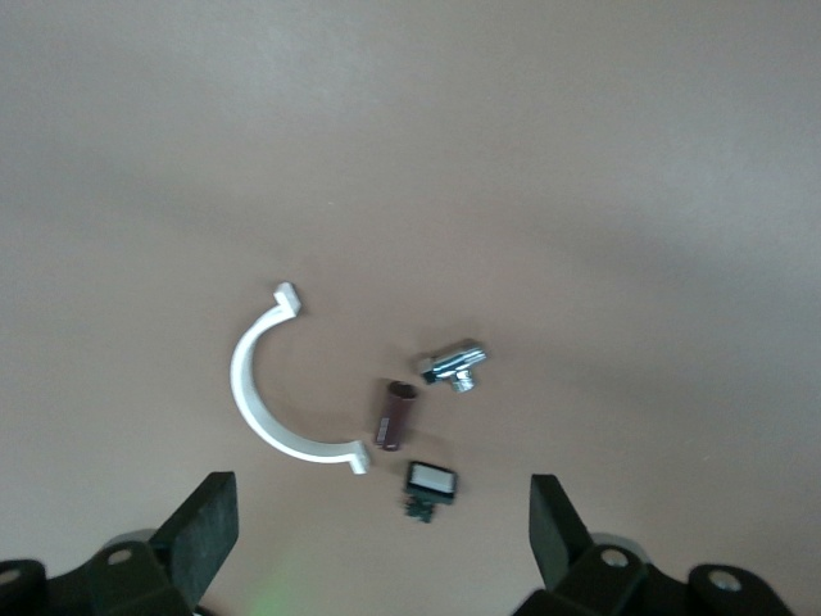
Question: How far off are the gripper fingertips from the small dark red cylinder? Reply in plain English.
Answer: Straight-line range from the fingertips to the small dark red cylinder: 0.292 m.

